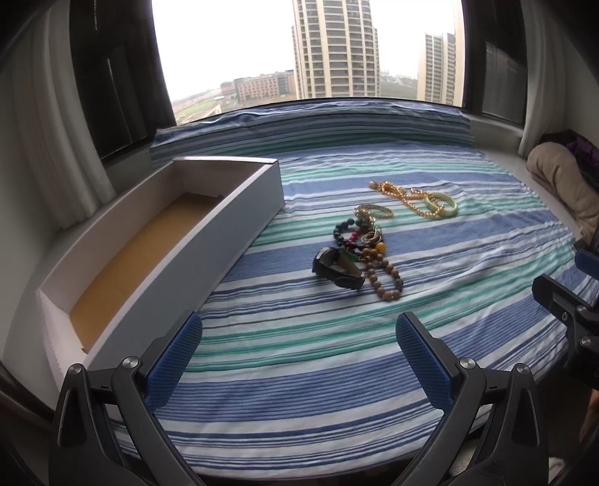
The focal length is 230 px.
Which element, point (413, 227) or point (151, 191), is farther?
point (151, 191)

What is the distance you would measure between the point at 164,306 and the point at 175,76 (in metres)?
0.843

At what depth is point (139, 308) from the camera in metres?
0.208

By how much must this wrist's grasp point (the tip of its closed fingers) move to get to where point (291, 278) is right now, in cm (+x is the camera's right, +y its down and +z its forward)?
(-0.9, 1.0, 20.5)

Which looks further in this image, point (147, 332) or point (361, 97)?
point (361, 97)

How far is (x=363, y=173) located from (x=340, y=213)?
179 mm

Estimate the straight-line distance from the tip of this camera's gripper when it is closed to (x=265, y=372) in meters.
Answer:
0.159

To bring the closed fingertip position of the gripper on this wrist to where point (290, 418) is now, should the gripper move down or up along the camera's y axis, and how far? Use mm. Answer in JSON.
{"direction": "down", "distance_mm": 147}

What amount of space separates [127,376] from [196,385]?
0.725ft

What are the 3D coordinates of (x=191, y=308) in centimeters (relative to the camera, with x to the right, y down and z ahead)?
(-14.8, 8.5, 29.3)

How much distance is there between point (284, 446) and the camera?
0.570 ft

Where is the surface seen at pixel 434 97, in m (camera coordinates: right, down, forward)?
(0.599, -0.660, 0.717)

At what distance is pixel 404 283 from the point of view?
30.6cm

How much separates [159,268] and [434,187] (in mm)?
571

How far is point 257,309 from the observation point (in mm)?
303

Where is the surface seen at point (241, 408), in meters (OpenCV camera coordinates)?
(-0.062, 0.180, 0.207)

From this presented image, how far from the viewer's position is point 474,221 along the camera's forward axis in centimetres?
37.9

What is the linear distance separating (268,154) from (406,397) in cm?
70.1

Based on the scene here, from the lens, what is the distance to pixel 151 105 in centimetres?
62.1

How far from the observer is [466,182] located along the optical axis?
487mm

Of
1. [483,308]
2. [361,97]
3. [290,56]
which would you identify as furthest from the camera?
[361,97]

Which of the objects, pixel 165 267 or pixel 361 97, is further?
pixel 361 97

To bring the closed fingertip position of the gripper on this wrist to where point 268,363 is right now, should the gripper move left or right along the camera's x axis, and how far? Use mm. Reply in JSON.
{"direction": "left", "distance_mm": 34}

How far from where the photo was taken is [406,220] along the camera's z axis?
1.320 feet

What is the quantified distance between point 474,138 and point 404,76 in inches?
15.41

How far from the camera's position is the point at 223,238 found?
1.064 ft

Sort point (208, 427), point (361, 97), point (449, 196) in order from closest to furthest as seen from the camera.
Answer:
point (208, 427) < point (449, 196) < point (361, 97)
